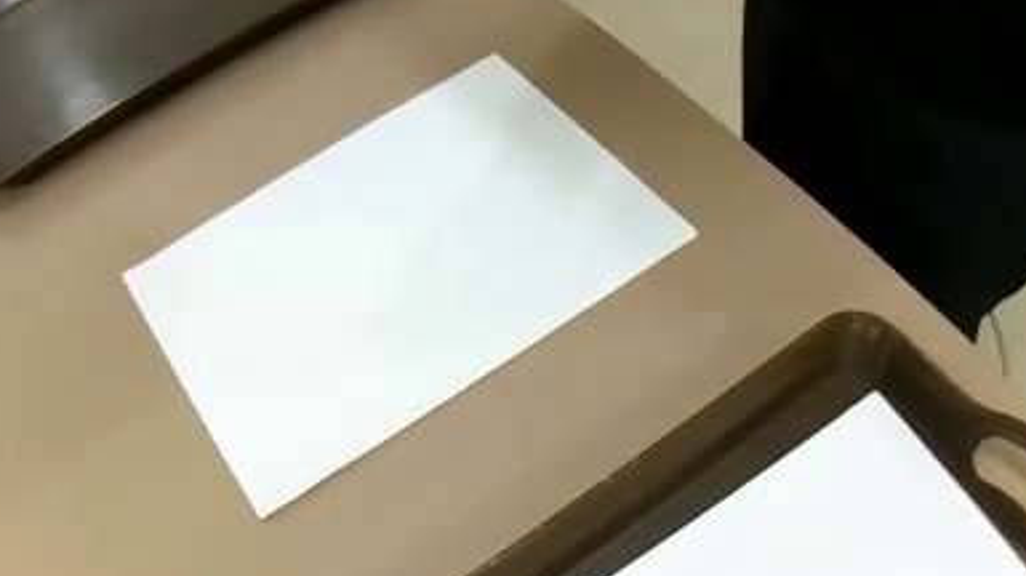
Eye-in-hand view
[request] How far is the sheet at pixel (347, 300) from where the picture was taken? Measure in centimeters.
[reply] It's roughly 55.9 cm from the lens.
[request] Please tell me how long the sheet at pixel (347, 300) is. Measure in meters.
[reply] Around 0.293 m long.
